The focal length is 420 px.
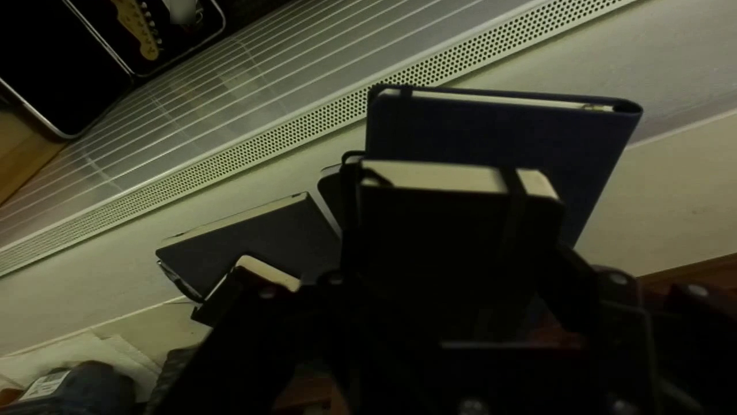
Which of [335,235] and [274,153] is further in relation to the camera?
[274,153]

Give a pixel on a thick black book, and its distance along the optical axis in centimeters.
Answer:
(443, 216), 15.3 centimeters

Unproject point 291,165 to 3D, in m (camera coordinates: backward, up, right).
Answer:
(-0.505, 0.052, -0.095)

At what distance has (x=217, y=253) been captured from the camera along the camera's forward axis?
1.105 feet

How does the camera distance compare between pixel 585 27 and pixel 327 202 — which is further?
pixel 585 27

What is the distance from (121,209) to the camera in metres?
0.580

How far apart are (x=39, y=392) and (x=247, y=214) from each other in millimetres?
345

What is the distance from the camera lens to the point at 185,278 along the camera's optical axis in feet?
1.174

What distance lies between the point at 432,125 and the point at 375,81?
0.787ft

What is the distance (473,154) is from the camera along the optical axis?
0.233 metres

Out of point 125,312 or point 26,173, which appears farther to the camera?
point 26,173

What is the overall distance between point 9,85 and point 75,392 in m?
0.895

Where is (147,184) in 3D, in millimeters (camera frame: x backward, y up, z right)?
(-550, 32, -291)

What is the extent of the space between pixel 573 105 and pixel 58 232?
2.275ft

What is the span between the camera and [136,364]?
0.480 meters

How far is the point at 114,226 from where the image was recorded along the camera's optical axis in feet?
1.960

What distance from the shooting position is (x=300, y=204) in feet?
0.997

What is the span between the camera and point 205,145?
1.764 ft
